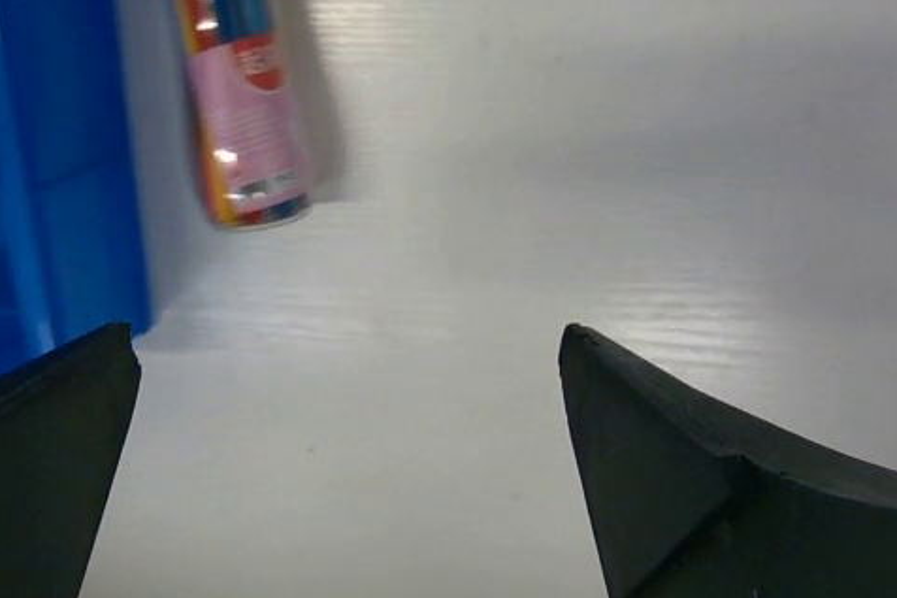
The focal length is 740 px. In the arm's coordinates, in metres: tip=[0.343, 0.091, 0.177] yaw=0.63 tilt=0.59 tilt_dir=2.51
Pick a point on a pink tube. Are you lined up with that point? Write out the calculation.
Pink tube: pixel (236, 121)
Where the gripper would land: (444, 174)
Gap right in the picture ≈ -0.071 m
Gap up in the picture ≈ 0.025 m
Picture right, in the arm's axes = (cos(yaw), sin(yaw)) = (cos(0.63), sin(0.63)) = (0.808, 0.589)
Picture up, in the arm's axes = (-sin(yaw), cos(yaw)) = (-0.589, 0.808)
Move = gap right × picture right + gap up × picture up = -0.071 × (0.808, 0.589) + 0.025 × (-0.589, 0.808) = (-0.072, -0.022) m
Target = tip + move = (0.343, 0.091) + (-0.072, -0.022) = (0.271, 0.069) m
Length of the move = √((-0.072)² + (-0.022)²) = 0.075 m
Lined up (within 0.02 m)? 0.075 ≥ 0.02, so no
